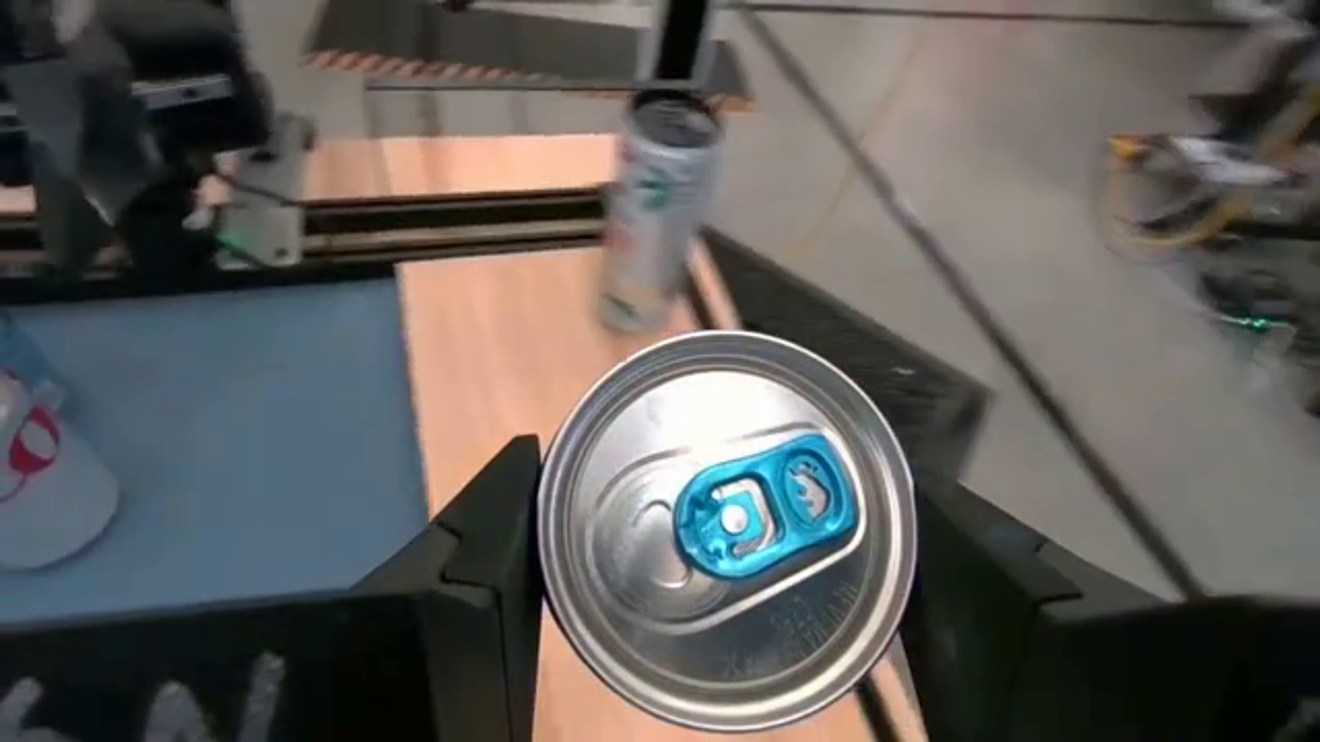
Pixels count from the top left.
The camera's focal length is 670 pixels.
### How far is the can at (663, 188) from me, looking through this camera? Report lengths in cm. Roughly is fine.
36 centimeters

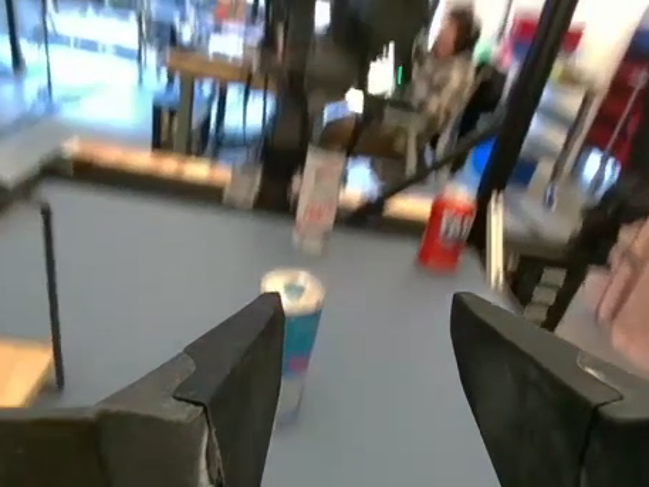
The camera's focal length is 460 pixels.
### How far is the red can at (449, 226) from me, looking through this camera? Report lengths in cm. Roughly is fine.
72 centimeters

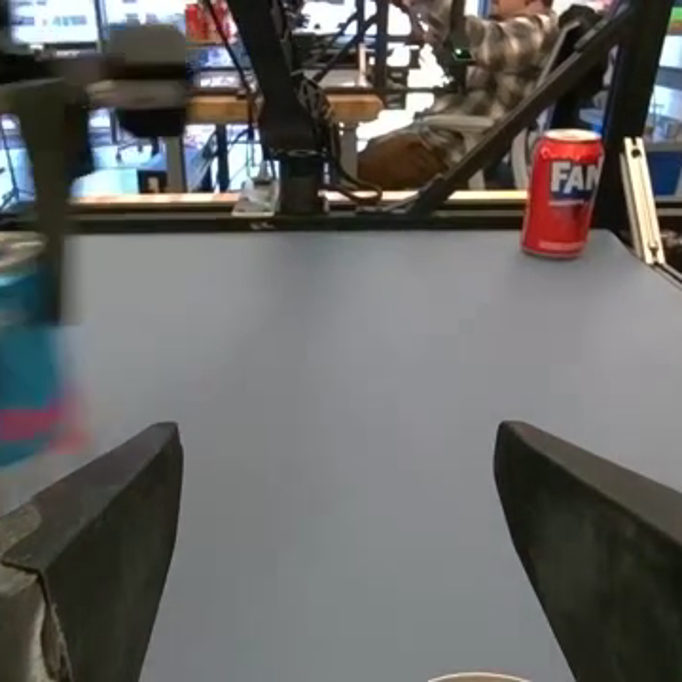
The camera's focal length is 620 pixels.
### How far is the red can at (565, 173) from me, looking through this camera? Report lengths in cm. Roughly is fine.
62 centimeters

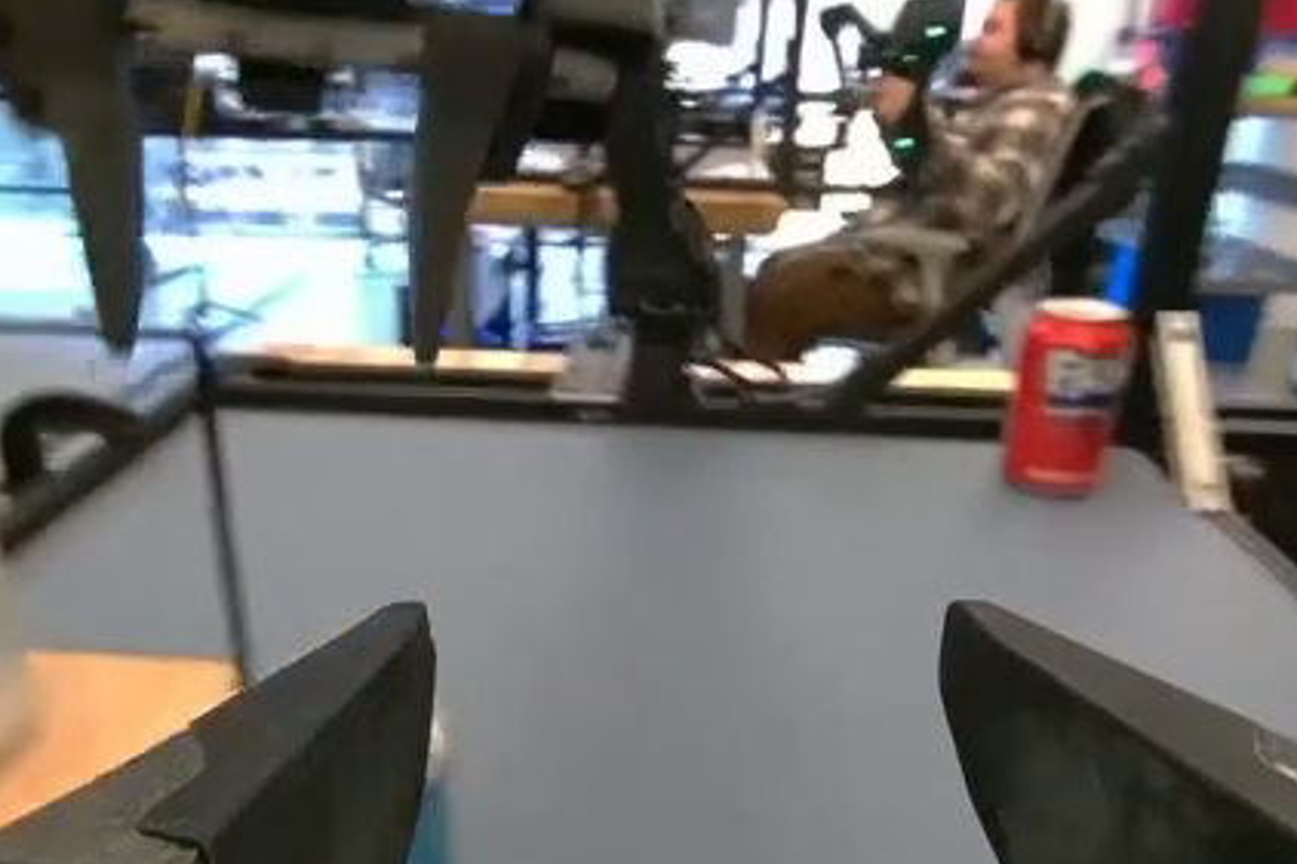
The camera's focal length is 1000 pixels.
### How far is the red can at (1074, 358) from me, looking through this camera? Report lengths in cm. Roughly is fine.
65 centimeters

